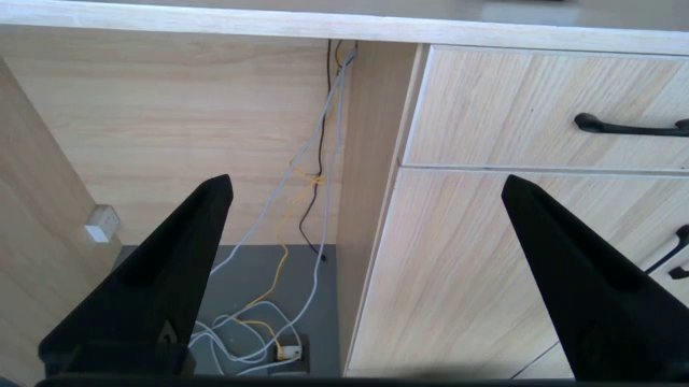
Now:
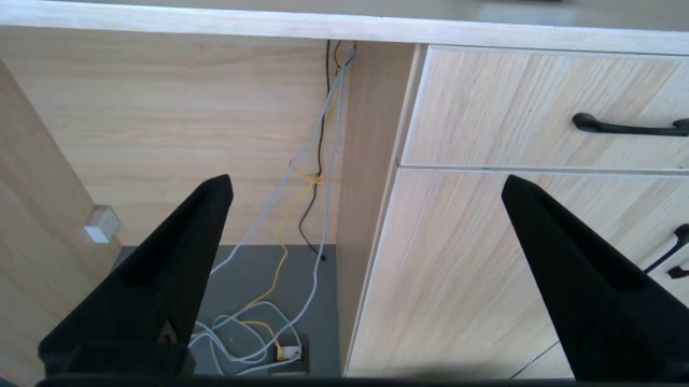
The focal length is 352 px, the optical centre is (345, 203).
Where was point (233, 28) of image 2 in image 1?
[234, 27]
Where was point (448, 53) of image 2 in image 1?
[450, 53]
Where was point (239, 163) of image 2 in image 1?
[239, 163]
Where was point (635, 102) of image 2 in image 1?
[638, 103]
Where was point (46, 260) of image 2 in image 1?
[46, 260]
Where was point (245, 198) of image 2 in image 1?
[246, 198]
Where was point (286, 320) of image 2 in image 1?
[287, 320]
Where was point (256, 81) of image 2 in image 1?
[257, 80]
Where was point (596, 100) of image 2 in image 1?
[599, 100]
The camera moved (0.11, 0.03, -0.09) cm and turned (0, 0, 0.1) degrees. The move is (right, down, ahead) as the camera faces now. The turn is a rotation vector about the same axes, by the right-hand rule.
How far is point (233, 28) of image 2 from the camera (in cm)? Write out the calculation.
In image 1: (234, 27)
Lens distortion: small
Corrected for the turn = (234, 27) rotated by (0, 0, -0.1) degrees = (234, 27)
Parallax in x = 234 - 233 = 1 px, too small to triangulate
Depth by eye: about 25.9 cm
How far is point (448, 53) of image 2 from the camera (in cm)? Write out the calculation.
In image 1: (450, 53)
Lens distortion: small
Corrected for the turn = (450, 53) rotated by (0, 0, -0.1) degrees = (450, 53)
Parallax in x = 450 - 448 = 2 px, too small to triangulate
Depth by eye: about 28.5 cm
